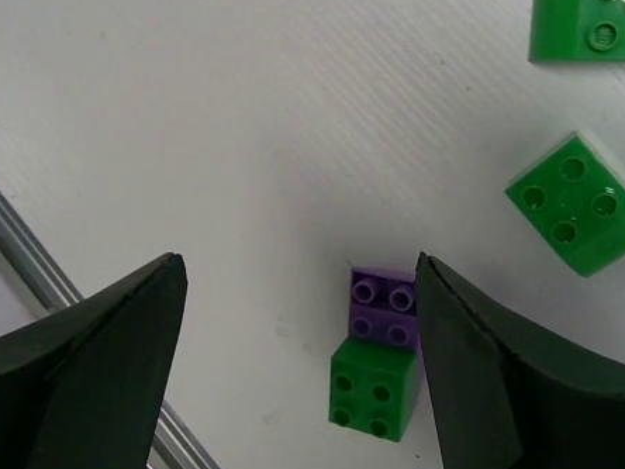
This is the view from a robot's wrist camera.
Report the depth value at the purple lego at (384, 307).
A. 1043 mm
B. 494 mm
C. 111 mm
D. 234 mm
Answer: D
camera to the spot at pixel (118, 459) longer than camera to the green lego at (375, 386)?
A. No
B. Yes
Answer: A
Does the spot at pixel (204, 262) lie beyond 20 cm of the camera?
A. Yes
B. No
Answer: A
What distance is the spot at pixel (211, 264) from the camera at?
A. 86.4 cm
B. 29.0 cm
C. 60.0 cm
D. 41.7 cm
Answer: B
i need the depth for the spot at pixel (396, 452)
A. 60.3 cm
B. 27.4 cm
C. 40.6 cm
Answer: B
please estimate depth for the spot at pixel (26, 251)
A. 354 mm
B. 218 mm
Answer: A
